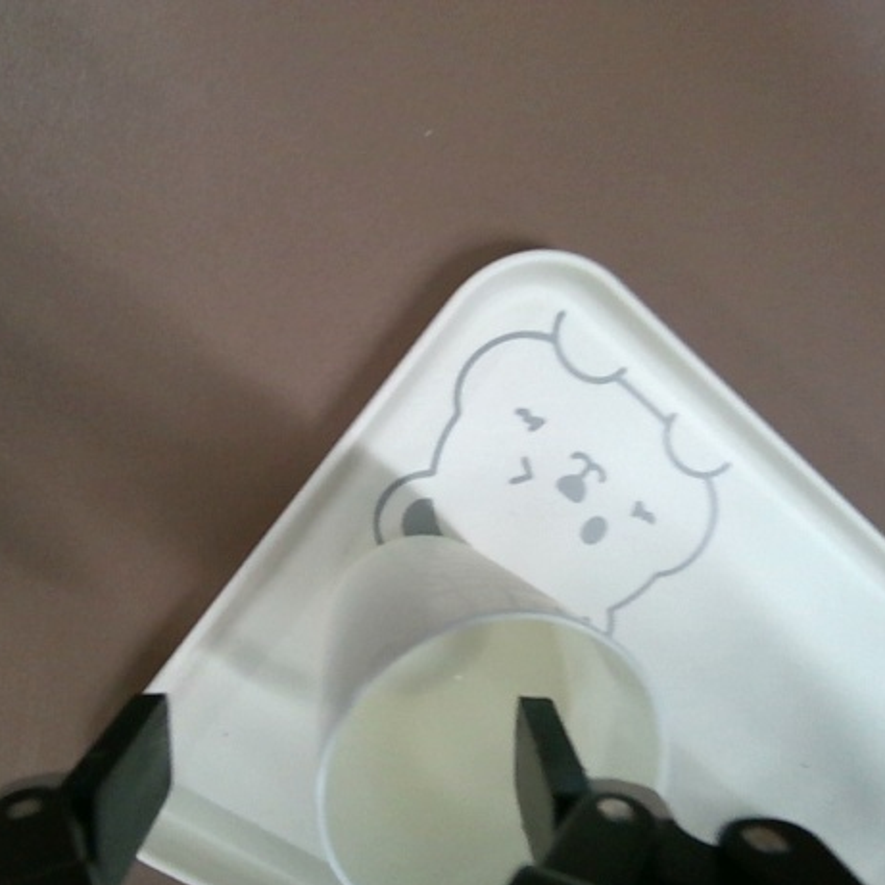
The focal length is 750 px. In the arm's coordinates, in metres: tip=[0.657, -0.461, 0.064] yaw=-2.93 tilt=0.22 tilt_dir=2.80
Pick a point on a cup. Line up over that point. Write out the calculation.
Cup: pixel (427, 720)
Spot straight below the gripper: (341, 750)
Gap right in the picture ≈ 0.030 m
Gap up in the picture ≈ -0.022 m (measured in the arm's xy plane; from this camera angle, the point appears above the landing spot)
Picture right, in the arm's axes = (cos(yaw), sin(yaw)) = (cos(-2.93), sin(-2.93)) = (-0.978, -0.210)
Picture up, in the arm's axes = (-sin(yaw), cos(yaw)) = (0.210, -0.978)
Move = gap right × picture right + gap up × picture up = 0.030 × (-0.978, -0.210) + (-0.022) × (0.210, -0.978) = (-0.034, 0.015) m
Target = tip + move = (0.657, -0.461) + (-0.034, 0.015) = (0.623, -0.446) m
Distance to move = √((-0.034)² + 0.015²) = 0.037 m
Lined up before moving (within 0.02 m)? 0.037 ≥ 0.02, so no
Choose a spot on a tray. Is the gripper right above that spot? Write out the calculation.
Tray: pixel (550, 432)
Spot straight below the gripper: (341, 750)
Gap right in the picture ≈ 0.072 m
Gap up in the picture ≈ 0.059 m
Picture right, in the arm's axes = (cos(yaw), sin(yaw)) = (cos(-2.93), sin(-2.93)) = (-0.978, -0.210)
Picture up, in the arm's axes = (-sin(yaw), cos(yaw)) = (0.210, -0.978)
Move = gap right × picture right + gap up × picture up = 0.072 × (-0.978, -0.210) + 0.059 × (0.210, -0.978) = (-0.058, -0.073) m
Target = tip + move = (0.657, -0.461) + (-0.058, -0.073) = (0.599, -0.534) m
Distance to move = √((-0.058)² + (-0.073)²) = 0.093 m
Lined up (within 0.02 m)? 0.093 ≥ 0.02, so no
